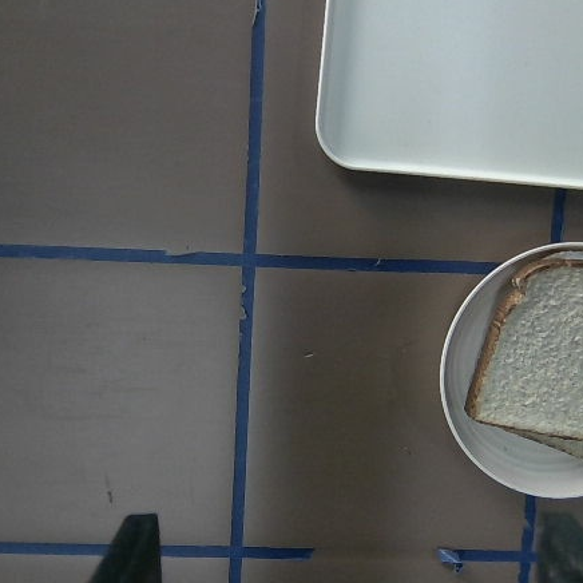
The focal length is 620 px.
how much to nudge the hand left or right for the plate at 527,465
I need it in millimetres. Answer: 172 to the right
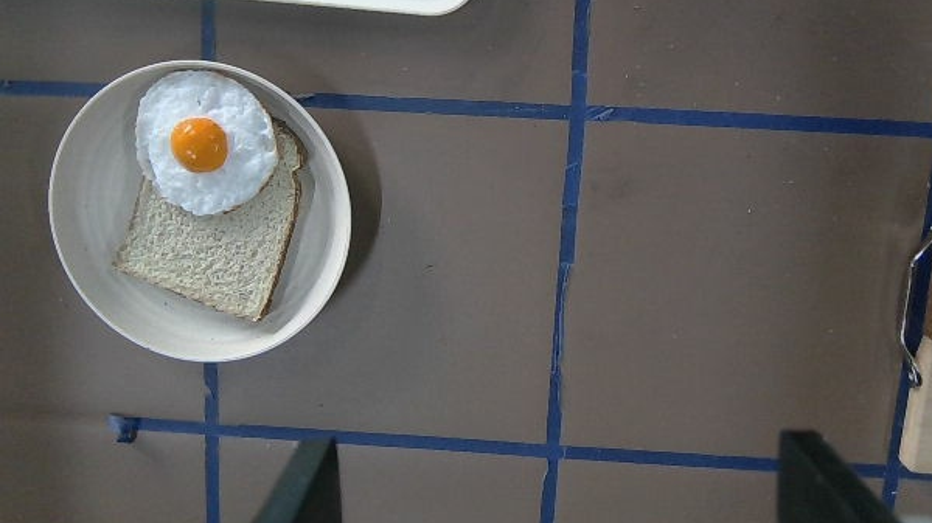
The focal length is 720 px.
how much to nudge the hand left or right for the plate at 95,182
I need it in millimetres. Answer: 282 to the left
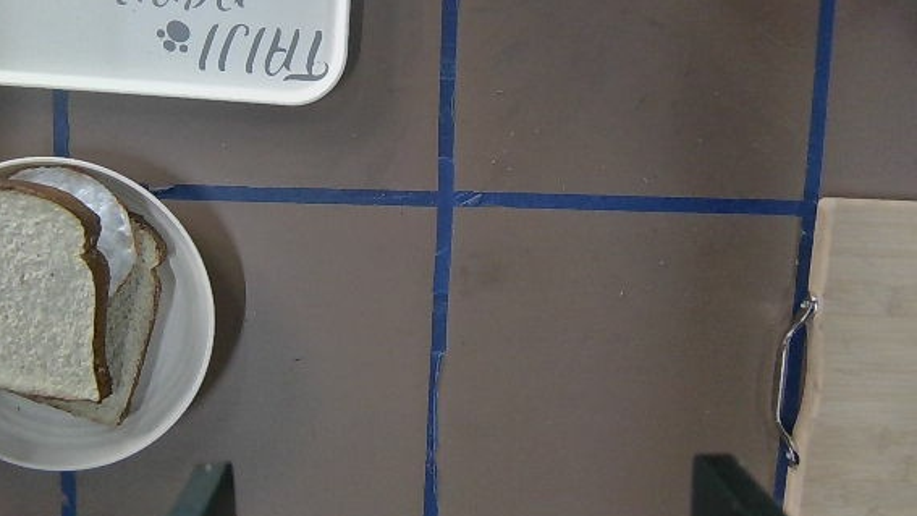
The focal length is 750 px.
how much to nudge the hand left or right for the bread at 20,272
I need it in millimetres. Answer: 238 to the left
